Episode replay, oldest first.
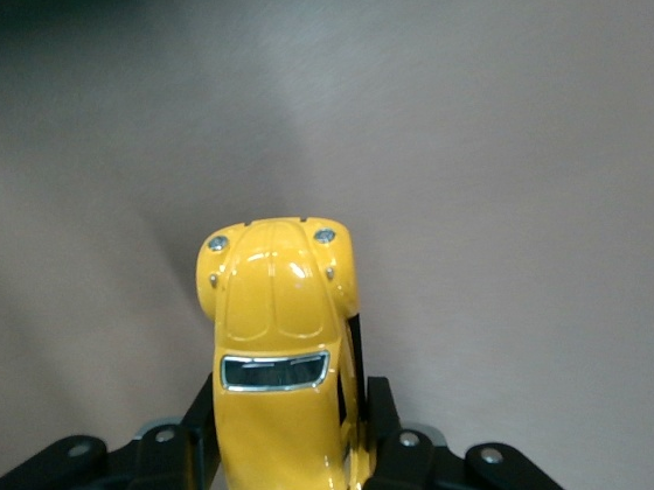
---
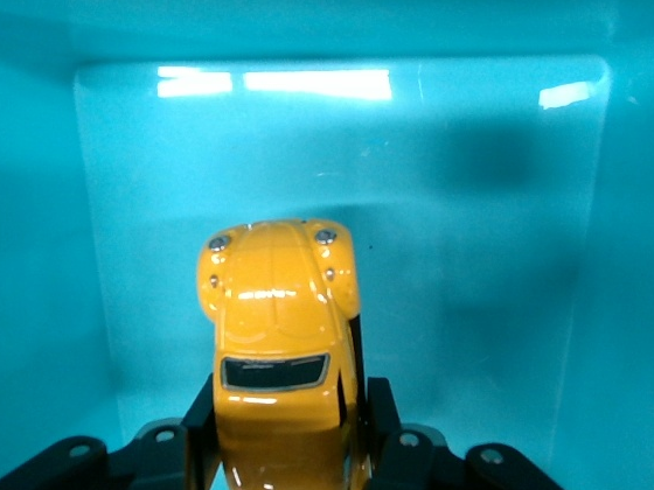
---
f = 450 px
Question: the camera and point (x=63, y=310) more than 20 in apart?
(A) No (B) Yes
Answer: (A)

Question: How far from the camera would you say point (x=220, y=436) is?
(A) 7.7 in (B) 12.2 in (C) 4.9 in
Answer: (C)

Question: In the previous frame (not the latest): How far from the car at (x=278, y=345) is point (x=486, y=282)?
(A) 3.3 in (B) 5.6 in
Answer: (B)

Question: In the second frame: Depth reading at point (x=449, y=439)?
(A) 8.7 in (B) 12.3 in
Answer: (A)

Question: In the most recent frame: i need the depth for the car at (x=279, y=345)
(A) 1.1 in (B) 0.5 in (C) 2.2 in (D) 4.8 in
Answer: (D)

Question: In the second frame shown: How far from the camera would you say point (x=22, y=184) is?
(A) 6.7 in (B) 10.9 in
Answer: (A)

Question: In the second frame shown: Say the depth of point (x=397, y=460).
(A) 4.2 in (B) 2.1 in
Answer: (A)

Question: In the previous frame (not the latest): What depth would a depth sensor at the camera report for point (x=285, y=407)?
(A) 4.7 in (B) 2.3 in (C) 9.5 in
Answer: (A)

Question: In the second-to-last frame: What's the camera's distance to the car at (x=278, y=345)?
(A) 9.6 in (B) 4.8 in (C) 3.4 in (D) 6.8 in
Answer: (B)

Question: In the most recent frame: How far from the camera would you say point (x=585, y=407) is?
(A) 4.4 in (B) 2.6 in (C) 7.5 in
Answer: (C)

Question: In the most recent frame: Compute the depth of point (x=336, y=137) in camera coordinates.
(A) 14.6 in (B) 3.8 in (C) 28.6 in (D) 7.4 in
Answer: (D)

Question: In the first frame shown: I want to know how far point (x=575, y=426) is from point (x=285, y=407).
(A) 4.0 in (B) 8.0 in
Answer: (B)

